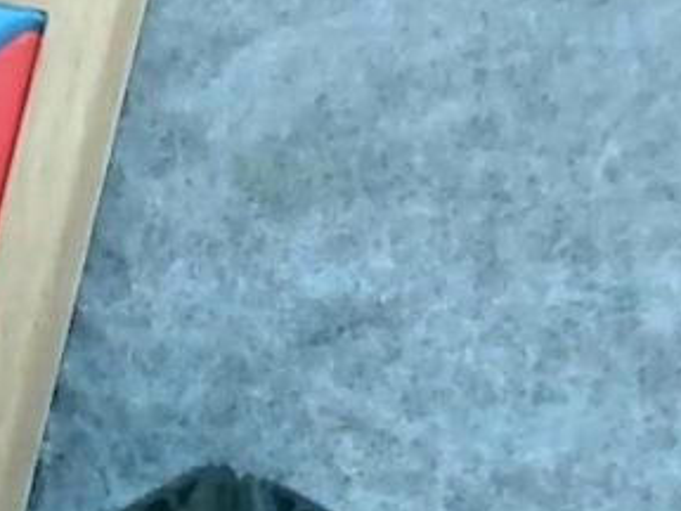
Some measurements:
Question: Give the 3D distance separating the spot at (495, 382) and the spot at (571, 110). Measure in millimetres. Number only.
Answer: 36

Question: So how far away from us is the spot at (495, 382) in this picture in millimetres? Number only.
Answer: 134

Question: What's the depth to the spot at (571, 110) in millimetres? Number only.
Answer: 139

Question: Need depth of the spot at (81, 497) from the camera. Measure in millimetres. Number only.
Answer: 137

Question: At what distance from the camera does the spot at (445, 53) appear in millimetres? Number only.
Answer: 142

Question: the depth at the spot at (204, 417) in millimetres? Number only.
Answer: 137

